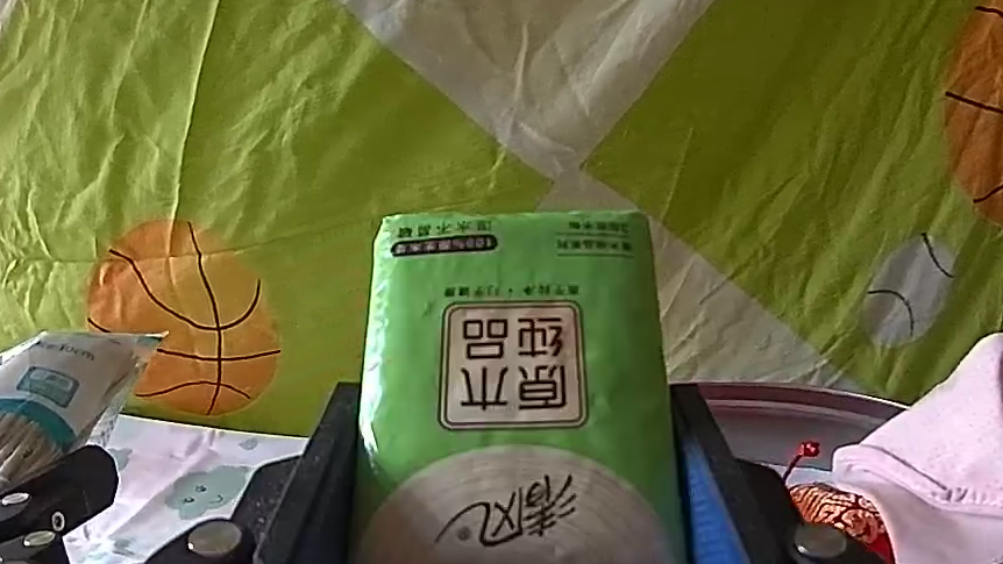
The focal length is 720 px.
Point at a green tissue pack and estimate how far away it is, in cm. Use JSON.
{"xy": [519, 469], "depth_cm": 9.7}
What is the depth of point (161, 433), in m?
0.449
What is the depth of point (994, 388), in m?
0.202
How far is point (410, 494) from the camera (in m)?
0.096
